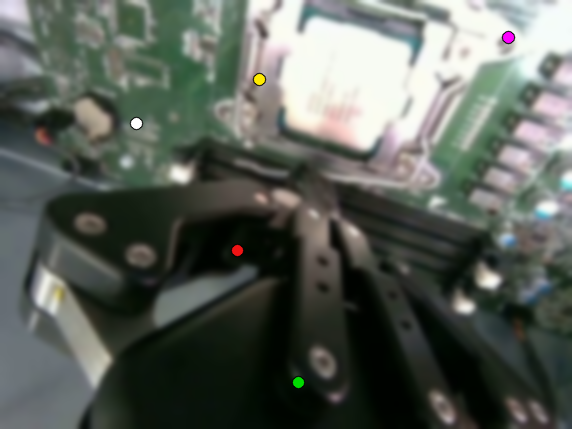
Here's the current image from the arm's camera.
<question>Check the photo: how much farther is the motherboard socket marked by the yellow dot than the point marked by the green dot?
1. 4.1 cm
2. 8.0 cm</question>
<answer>2. 8.0 cm</answer>
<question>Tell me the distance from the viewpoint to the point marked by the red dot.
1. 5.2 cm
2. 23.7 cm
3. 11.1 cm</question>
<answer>3. 11.1 cm</answer>
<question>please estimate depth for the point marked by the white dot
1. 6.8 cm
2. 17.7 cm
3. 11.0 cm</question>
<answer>2. 17.7 cm</answer>
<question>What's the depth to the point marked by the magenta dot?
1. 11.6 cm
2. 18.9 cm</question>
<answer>1. 11.6 cm</answer>
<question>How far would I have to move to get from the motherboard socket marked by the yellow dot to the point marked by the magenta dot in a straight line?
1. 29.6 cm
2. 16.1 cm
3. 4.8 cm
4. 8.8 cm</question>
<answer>4. 8.8 cm</answer>
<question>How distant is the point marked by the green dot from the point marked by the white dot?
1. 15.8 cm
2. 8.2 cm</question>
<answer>1. 15.8 cm</answer>
